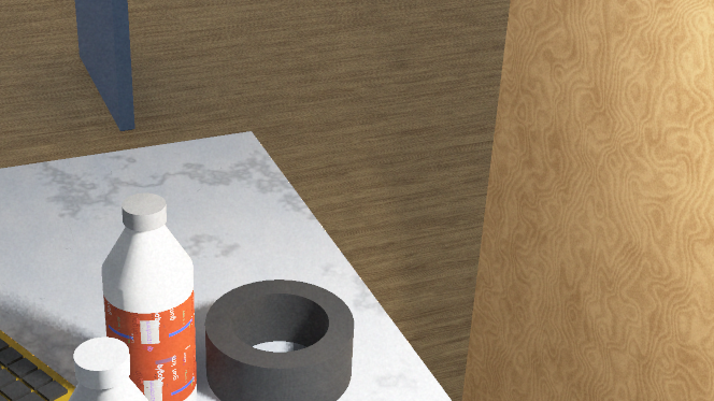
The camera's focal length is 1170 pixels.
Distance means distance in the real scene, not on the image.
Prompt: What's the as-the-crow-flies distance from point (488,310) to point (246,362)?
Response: 28.1 inches

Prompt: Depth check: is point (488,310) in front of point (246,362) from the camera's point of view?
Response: no

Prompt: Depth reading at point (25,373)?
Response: 34.8 inches

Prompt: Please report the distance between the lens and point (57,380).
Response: 34.7 inches

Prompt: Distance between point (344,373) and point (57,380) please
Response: 8.5 inches

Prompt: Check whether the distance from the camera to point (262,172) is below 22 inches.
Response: no

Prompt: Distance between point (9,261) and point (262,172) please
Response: 11.0 inches

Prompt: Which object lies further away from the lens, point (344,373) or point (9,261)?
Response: point (9,261)

